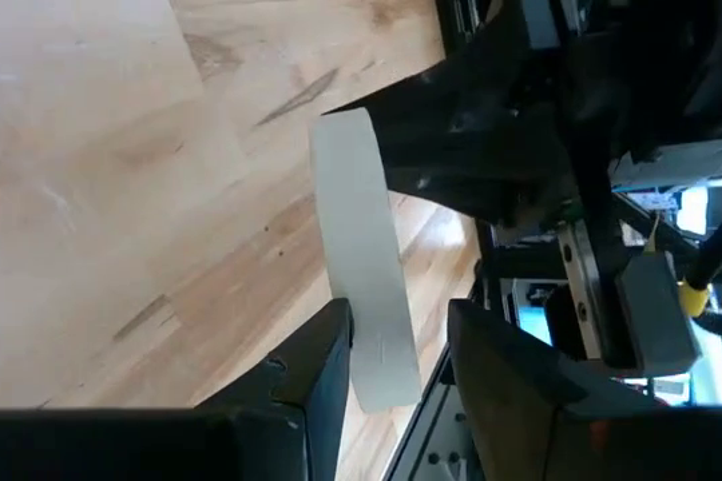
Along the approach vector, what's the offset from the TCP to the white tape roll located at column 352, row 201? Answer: 0.9 centimeters
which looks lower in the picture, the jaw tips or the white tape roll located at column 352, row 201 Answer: the jaw tips
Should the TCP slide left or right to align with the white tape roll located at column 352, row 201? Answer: left
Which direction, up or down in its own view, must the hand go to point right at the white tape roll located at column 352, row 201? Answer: up
